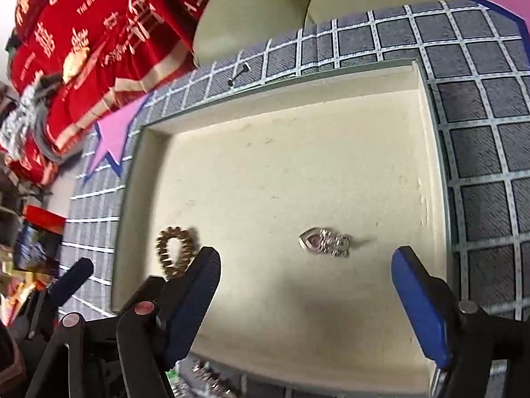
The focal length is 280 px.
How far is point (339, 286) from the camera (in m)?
0.17
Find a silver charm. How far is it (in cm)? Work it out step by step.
Location: (318, 241)
Edges: (298, 238), (349, 244)
Span in pixels = sqrt((349 - 298)^2 + (244 - 238)^2) = 51 px
True span: about 3.4 cm
Depth = focal length * true span / span in pixels = 280 * 3.4 / 51 = 18.7 cm
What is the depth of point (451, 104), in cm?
18.2
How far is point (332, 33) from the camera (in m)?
0.25
